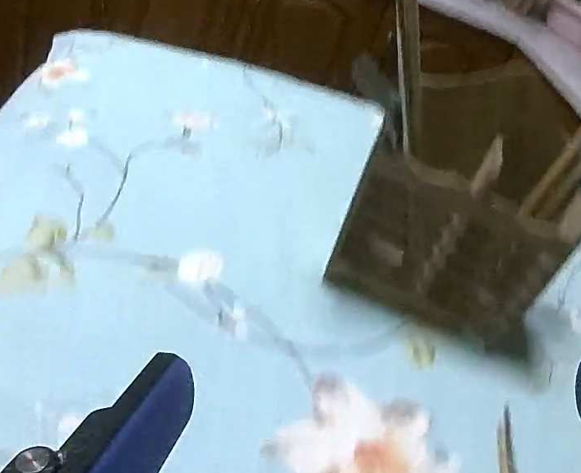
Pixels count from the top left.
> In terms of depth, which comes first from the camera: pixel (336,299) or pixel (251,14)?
pixel (336,299)
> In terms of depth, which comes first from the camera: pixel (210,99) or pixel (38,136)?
pixel (38,136)
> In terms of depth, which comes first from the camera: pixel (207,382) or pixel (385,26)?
pixel (207,382)
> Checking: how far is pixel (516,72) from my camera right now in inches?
11.8 inches
